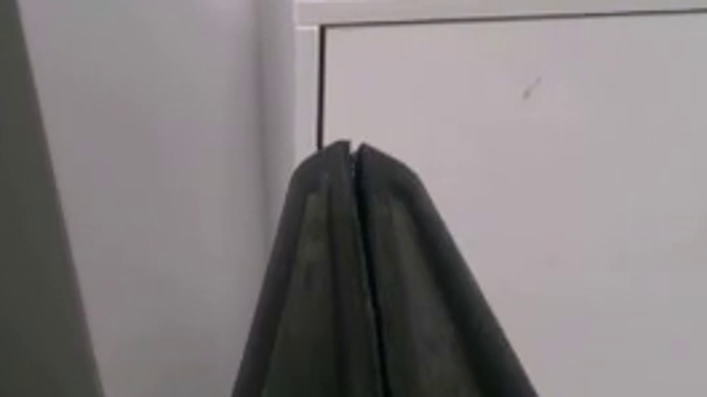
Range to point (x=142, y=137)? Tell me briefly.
Roughly 731mm.
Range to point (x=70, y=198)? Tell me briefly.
Roughly 754mm.
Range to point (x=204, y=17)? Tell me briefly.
Roughly 673mm.
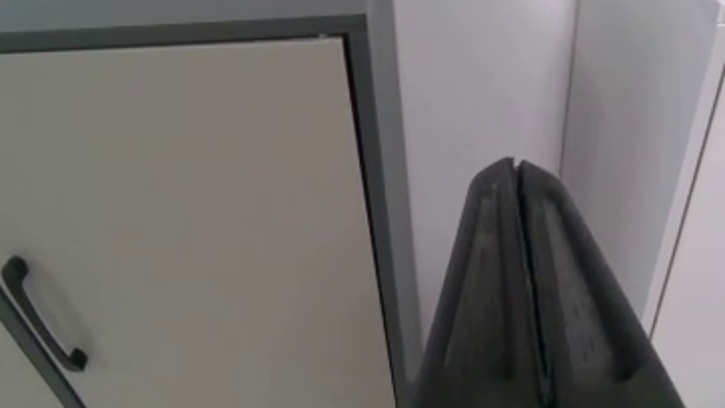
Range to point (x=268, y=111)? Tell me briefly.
Roughly 366mm.
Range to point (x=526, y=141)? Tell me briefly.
Roughly 718mm.
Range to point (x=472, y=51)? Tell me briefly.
Roughly 659mm.
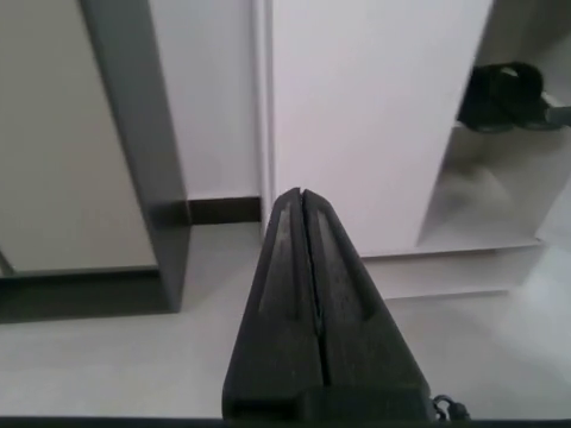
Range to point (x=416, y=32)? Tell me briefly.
Roughly 456mm.
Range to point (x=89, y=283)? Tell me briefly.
Roughly 749mm.
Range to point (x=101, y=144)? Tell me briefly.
Roughly 500mm.
